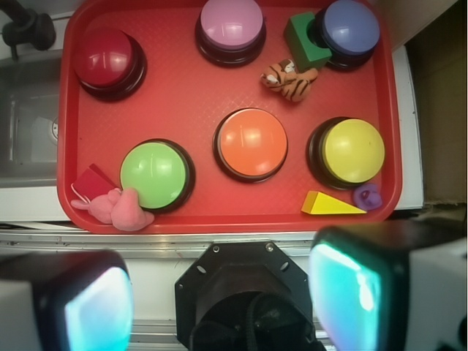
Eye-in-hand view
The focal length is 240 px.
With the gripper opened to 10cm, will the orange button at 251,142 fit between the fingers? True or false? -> true
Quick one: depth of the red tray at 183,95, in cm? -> That's 29.6cm.
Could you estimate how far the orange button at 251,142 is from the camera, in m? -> Its depth is about 0.268m.
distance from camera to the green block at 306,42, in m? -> Its depth is about 0.268m.
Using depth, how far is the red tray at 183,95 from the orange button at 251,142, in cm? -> Looks like 10.5cm.
